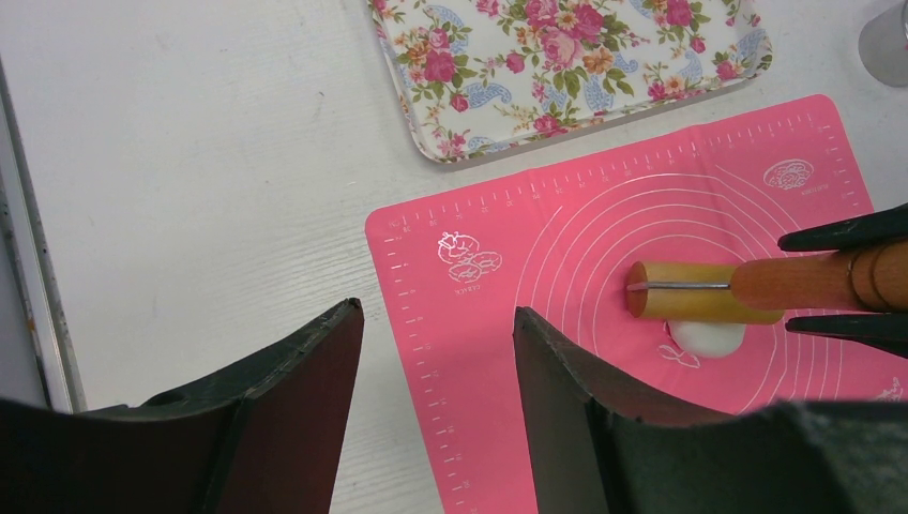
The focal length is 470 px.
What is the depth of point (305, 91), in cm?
33.0
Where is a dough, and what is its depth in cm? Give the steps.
Position in the image: (708, 339)
Opposite edges: (673, 338), (742, 342)
Span in the image = sqrt((742 - 673)^2 + (342 - 338)^2) = 69 px
True span ≈ 4.9 cm
Depth = focal length * true span / span in the image = 470 * 4.9 / 69 = 33.4 cm
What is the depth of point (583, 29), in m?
0.358
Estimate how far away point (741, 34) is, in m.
0.375
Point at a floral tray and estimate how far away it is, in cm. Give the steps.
Position in the image: (515, 72)
Opposite edges: (394, 81), (739, 81)
Span in the image = 739 - 394 = 345 px
True span ≈ 26.7 cm
Depth = focal length * true span / span in the image = 470 * 26.7 / 345 = 36.4 cm
